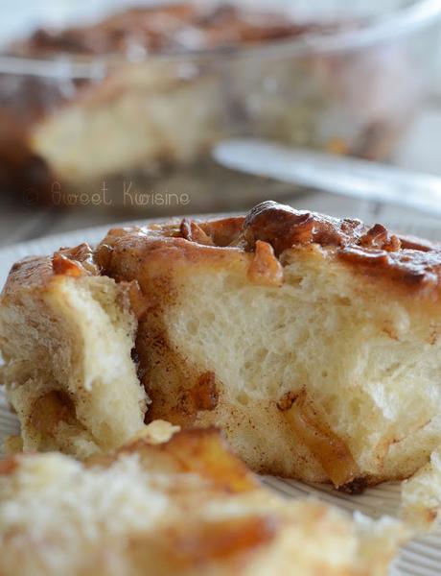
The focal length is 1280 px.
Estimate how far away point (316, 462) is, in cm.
31.6
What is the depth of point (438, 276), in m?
0.30
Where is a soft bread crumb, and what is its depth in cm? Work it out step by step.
Location: (157, 432)
Opposite edges: (133, 437), (179, 427)
Size in pixels = √((179 - 133)² + (437 - 427)²) = 47 px
Physical size ≈ 1.0 cm
Distance from the camera = focal length × physical size / size in pixels = 1280 × 1.0 / 47 = 27.2 cm
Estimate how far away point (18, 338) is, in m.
0.32
